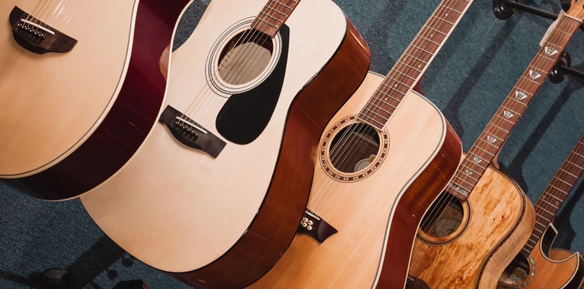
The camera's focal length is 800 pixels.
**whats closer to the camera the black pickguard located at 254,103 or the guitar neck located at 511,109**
the black pickguard

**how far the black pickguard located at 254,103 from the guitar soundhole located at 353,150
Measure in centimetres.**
roughly 26.8 cm

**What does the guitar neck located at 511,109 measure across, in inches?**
roughly 2.1 in

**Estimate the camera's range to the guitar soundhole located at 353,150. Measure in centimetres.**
roughly 167.4 cm

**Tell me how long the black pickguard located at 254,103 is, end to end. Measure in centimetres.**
roughly 23.9 cm

